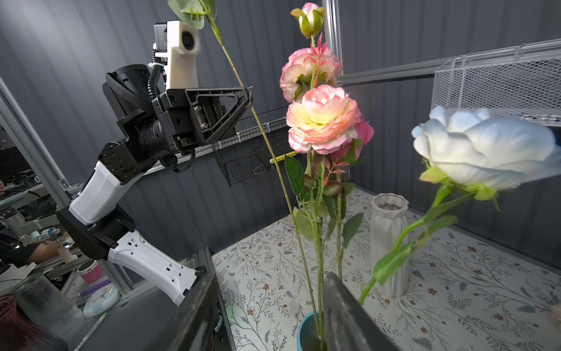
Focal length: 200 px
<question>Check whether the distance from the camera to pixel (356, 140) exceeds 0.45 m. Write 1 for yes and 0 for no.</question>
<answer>0</answer>
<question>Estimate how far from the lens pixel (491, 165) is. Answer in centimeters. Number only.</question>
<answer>13.0</answer>
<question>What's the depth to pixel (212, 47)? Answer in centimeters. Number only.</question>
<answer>64.1</answer>
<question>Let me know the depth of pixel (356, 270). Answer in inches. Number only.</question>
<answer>22.5</answer>
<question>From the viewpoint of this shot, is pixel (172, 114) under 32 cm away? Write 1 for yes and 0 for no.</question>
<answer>1</answer>
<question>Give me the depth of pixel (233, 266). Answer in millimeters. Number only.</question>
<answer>688</answer>
